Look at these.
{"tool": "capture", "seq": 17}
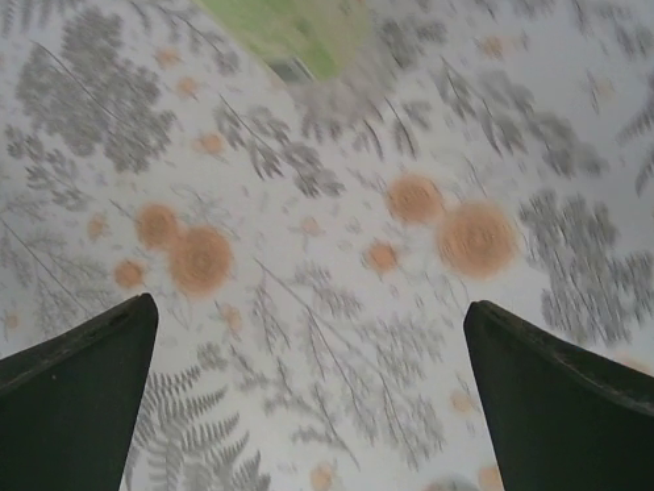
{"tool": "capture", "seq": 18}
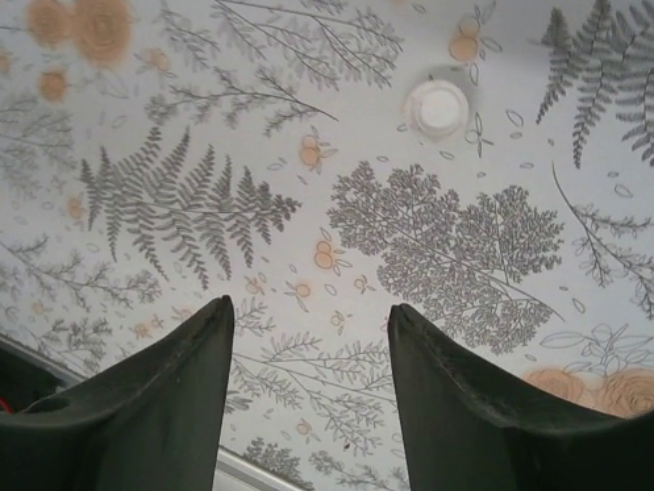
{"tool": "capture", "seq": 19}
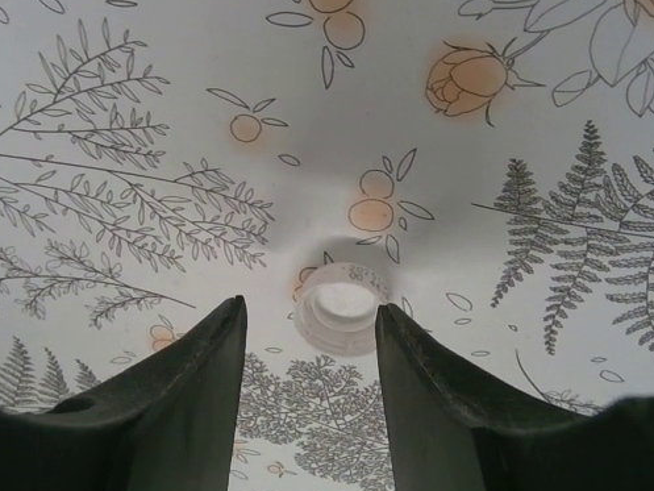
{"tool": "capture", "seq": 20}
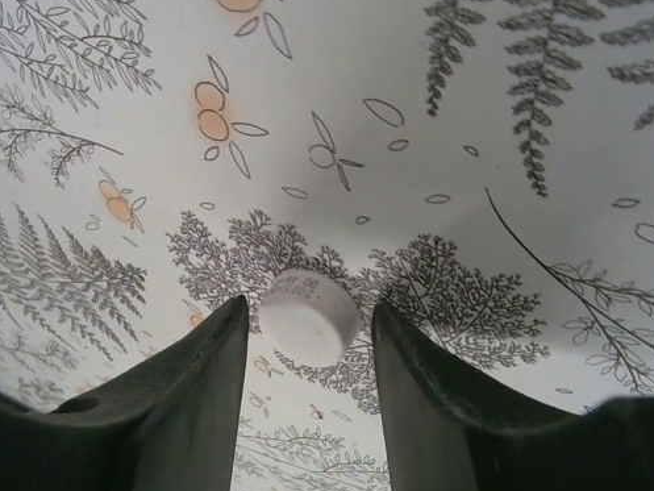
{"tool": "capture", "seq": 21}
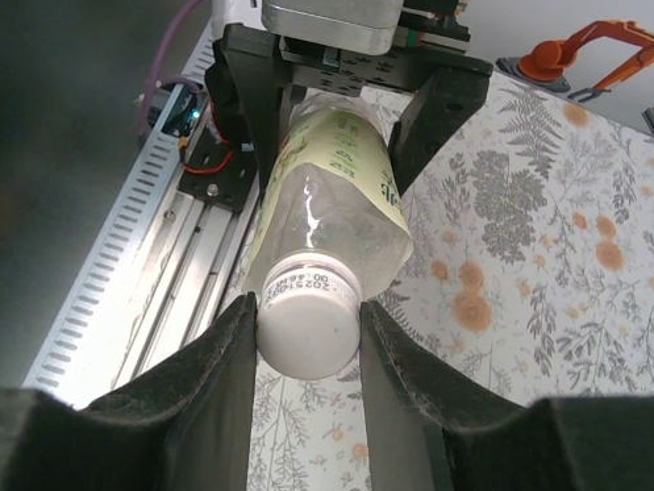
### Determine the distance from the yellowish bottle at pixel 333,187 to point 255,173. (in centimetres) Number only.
39

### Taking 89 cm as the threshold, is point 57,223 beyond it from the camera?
no

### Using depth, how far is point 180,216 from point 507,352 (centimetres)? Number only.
37

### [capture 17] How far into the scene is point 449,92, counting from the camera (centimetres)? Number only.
30

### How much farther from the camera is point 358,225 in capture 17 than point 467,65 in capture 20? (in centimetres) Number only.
21

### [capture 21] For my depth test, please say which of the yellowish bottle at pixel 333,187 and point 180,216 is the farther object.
point 180,216

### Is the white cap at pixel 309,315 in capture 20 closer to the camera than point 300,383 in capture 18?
yes

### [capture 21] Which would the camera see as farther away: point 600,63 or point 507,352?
point 600,63

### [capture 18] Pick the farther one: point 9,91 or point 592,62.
point 9,91

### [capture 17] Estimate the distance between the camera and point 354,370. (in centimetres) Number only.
30

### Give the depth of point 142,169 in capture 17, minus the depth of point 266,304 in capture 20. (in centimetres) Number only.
20

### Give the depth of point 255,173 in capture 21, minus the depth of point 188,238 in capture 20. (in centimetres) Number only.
39

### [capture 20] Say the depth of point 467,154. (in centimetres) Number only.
11

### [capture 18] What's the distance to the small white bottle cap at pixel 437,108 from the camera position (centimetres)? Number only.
26

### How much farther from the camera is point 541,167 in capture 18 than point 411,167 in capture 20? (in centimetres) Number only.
13

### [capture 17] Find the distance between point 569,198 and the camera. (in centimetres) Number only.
28

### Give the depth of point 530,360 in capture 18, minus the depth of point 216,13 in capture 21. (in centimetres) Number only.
-17

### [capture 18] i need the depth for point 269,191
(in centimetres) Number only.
30

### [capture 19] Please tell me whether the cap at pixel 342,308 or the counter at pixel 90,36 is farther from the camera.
cap

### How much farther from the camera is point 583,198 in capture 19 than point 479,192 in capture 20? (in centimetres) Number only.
3

